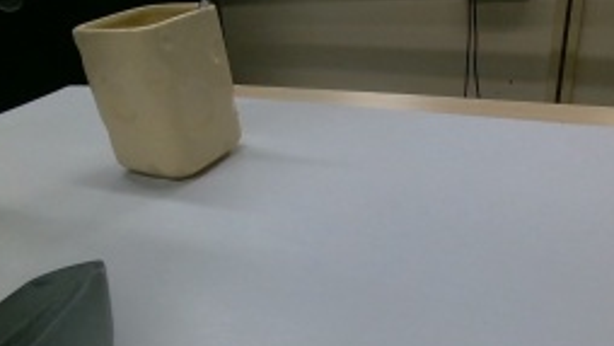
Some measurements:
Input: Say the depth of the cream square cup at pixel x=153, y=47.
Output: ~33.3 cm
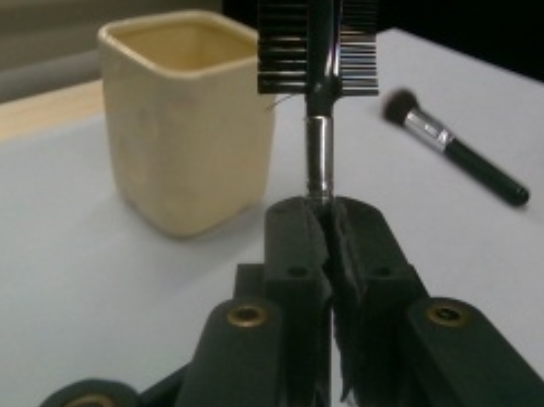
Input: Say the depth of the cup at pixel x=189, y=115.
Output: ~24.1 cm
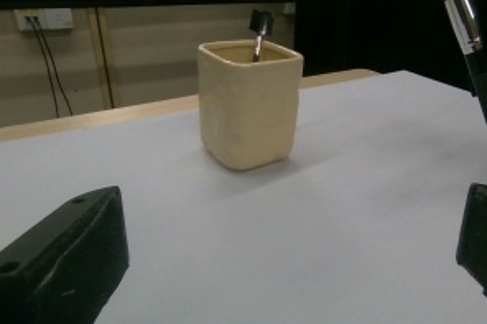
Input: Say the depth of the cream square cup at pixel x=247, y=89.
Output: ~30.6 cm
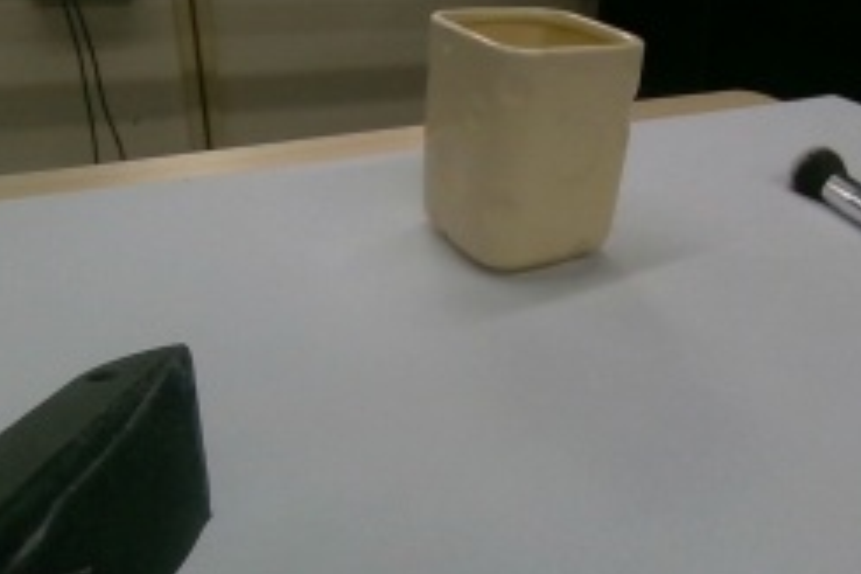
Input: Say the depth of the cup at pixel x=533, y=68.
Output: ~31.6 cm
